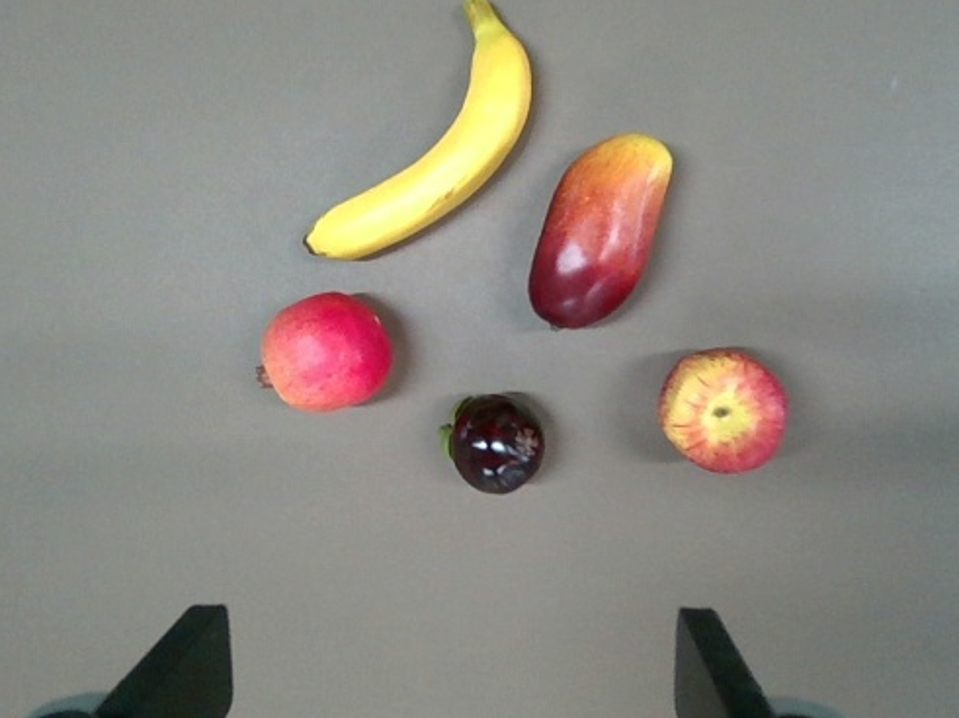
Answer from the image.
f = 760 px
Q: How far away from the fingertips is the small red-and-yellow apple at pixel column 721, row 400, in centimeters? Leave out the unit.
A: 28.8
Q: how far away is the yellow banana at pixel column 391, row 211 from the camera in this shot
(Unit: centimeters) Leave out the unit.
A: 46.5
Q: Aligning with the yellow banana. Lateral correction? Vertical correction, in centimeters? Leave out the unit. Positive means right and up.
A: (-5.7, +12.7)
